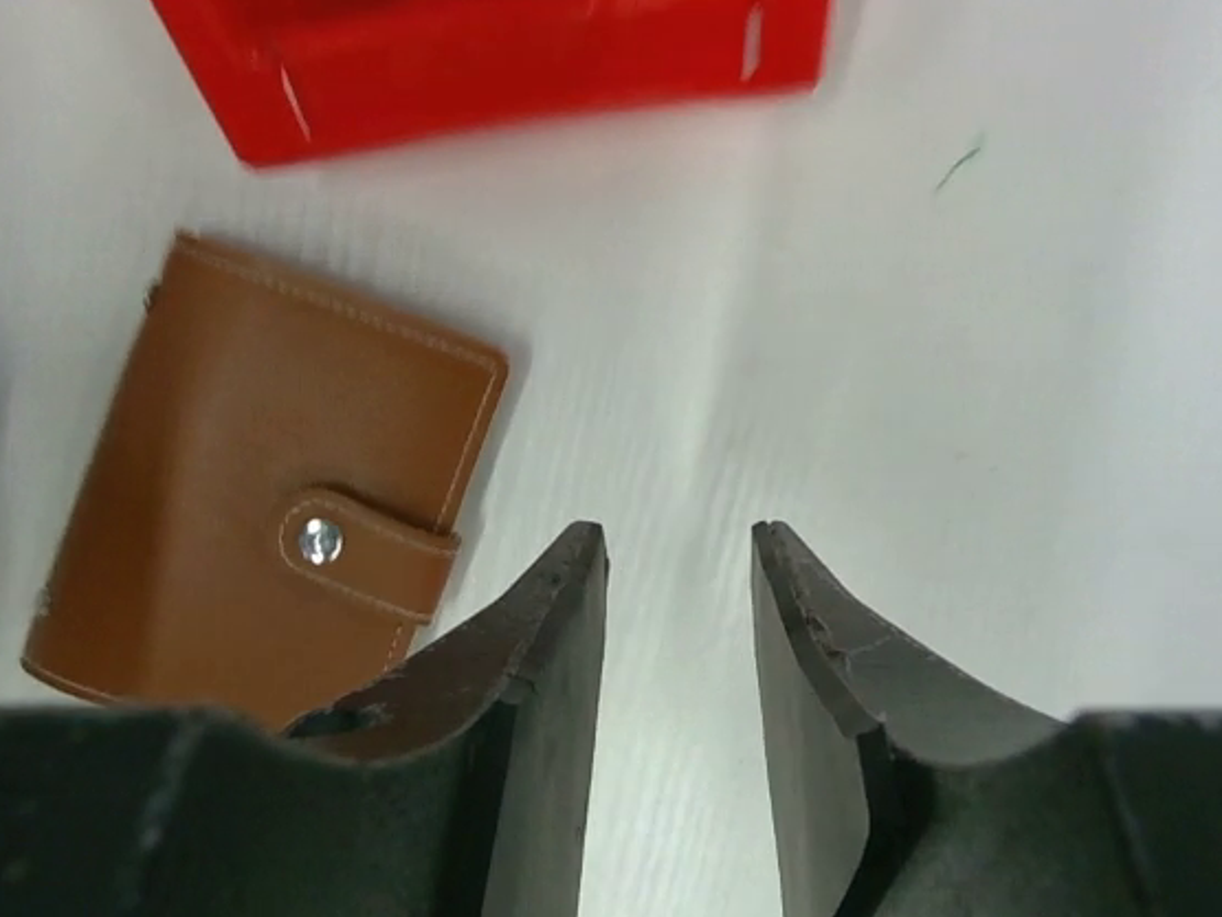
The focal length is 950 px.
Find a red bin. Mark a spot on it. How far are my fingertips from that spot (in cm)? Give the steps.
Where the fingertips would meet: at (675, 539), depth ≈ 15.0 cm
Red bin: at (484, 23), depth ≈ 17.5 cm
Ahead = object depth − fingertip depth = 17.5 − 15.0 = 2.5 cm
Right of the fingertips ≈ -3.6 cm
Down from the fingertips ≈ -9.2 cm
Distance = √(ahead² + right² + down²) = √(2.5² + (-3.6)² + (-9.2)²) = 10.2 cm
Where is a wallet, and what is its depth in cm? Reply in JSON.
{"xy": [275, 498], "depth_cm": 21.0}
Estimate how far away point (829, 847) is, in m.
0.067
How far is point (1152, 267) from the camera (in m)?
0.240
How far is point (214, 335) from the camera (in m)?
0.205
